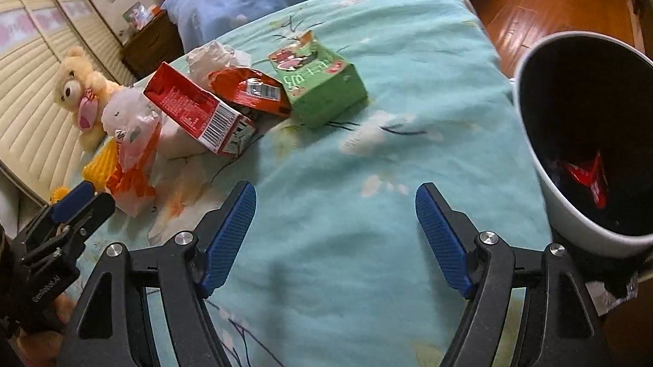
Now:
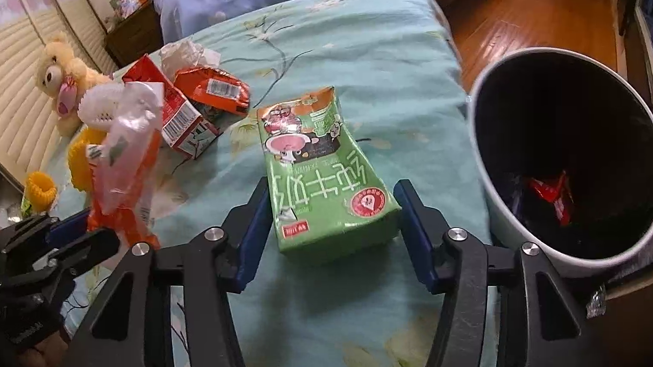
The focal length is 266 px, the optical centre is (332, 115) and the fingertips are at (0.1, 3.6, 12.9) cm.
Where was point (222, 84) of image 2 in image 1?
[261, 85]
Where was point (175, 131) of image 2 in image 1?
[216, 135]
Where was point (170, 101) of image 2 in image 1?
[202, 105]
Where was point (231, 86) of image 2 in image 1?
[270, 87]
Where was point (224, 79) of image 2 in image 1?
[262, 80]
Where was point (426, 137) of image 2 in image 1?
[479, 126]
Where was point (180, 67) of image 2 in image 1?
[212, 69]
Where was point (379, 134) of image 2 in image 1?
[432, 126]
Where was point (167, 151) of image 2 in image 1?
[203, 159]
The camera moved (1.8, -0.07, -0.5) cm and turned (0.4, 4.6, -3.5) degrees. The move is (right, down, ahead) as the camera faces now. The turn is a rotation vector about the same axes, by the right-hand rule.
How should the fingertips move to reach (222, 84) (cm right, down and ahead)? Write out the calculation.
Same point in image 1: (261, 85)
Lens distortion: too large to triangulate
Depth by eye ≈ 21.2 cm
Right of the camera ≈ -9.4 cm
Down from the camera ≈ -2.7 cm
From the fingertips = (right, down, depth) − fingertips = (-9.4, -2.7, 21.2) − (0.1, 3.6, 12.9) = (-9.5, -6.3, 8.3) cm
If I closed now, would that point be between the fingertips? no
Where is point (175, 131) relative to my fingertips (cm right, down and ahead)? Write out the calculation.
Same point in image 1: (216, 135)
Lens distortion: too large to triangulate
Depth by eye ≈ 16.1 cm
Right of the camera ≈ -10.9 cm
Down from the camera ≈ 1.1 cm
From the fingertips = (right, down, depth) − fingertips = (-10.9, 1.1, 16.1) − (0.1, 3.6, 12.9) = (-11.0, -2.5, 3.2) cm
If I closed now, would that point be between the fingertips? no
